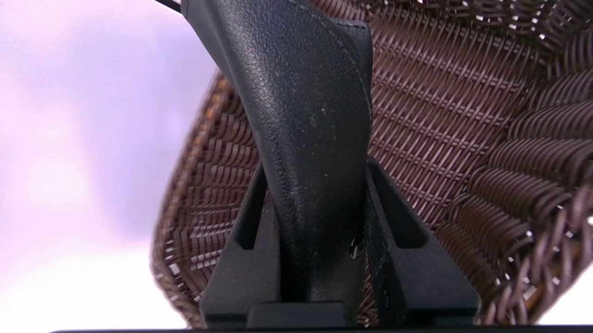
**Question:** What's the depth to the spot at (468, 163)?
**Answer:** 0.201 metres

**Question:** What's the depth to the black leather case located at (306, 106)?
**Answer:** 0.077 metres

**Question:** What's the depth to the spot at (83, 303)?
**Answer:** 0.250 metres

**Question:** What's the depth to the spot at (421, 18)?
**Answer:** 0.212 metres

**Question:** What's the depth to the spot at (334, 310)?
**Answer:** 0.060 metres

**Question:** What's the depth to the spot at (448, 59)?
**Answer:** 0.206 metres

